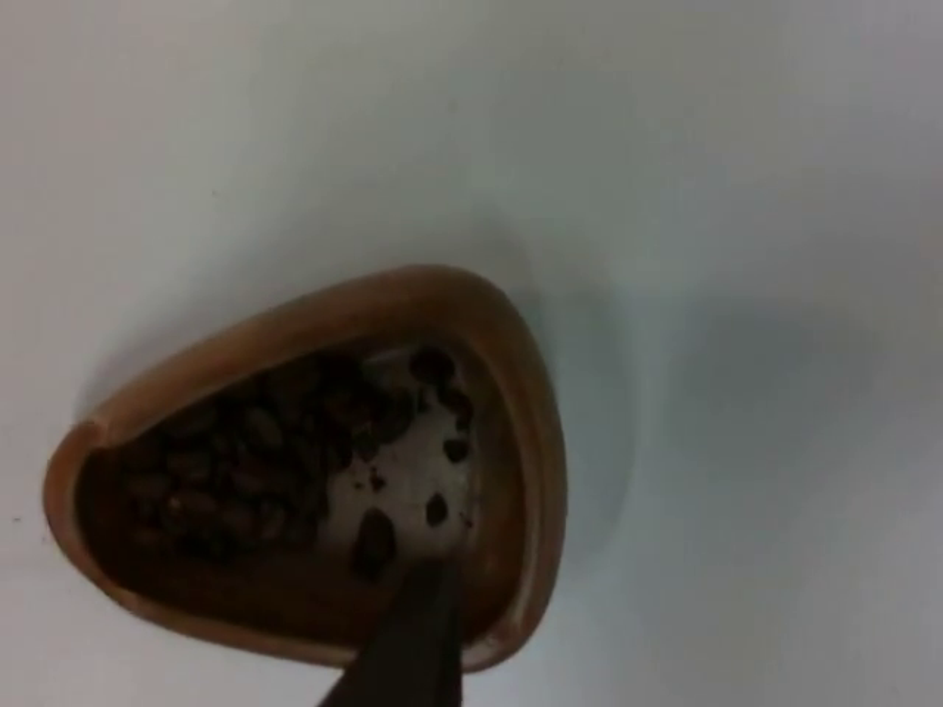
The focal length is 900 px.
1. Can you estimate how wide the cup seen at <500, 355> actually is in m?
0.096 m
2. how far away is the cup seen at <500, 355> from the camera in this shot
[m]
0.162 m
